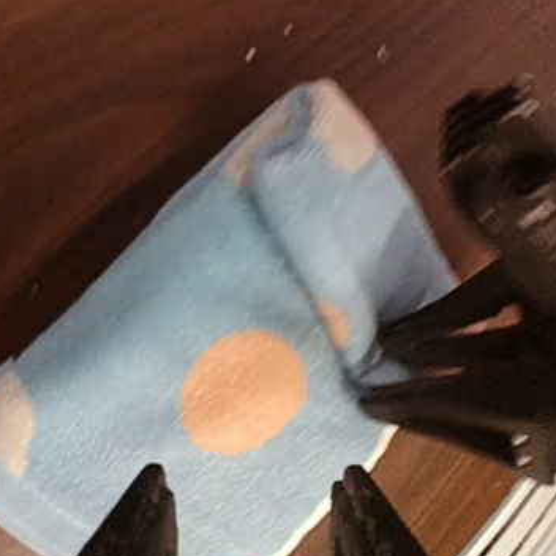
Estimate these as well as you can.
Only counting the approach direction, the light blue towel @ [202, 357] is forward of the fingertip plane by 7.0 centimeters.
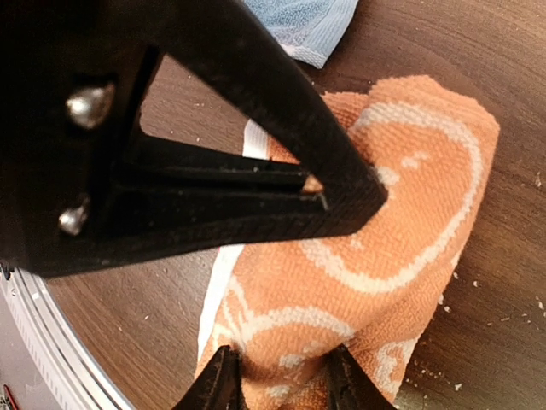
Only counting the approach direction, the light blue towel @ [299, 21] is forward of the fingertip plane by 9.8 centimeters.
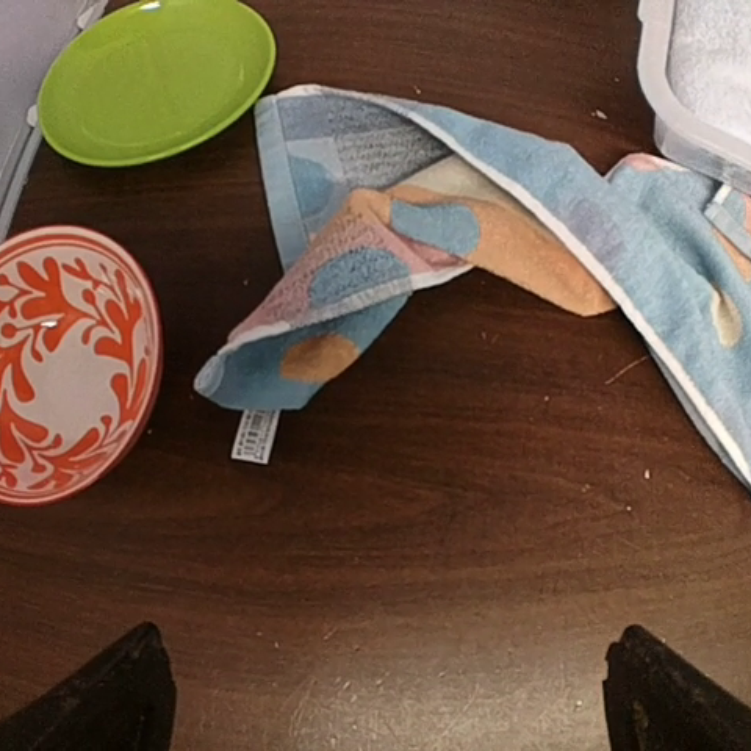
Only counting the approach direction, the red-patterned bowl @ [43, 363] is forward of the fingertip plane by 13.9 centimeters.
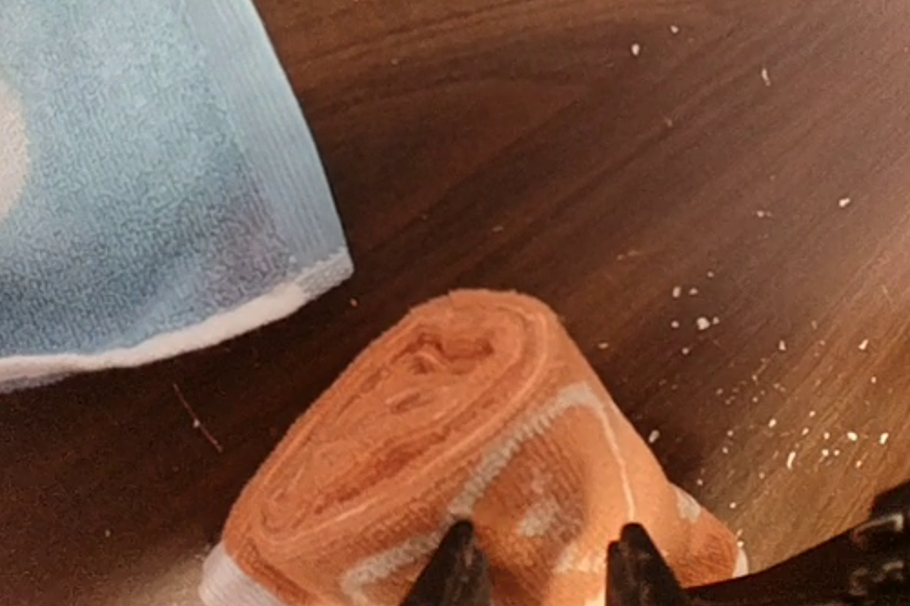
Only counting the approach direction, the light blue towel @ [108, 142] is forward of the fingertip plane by 4.2 centimeters.
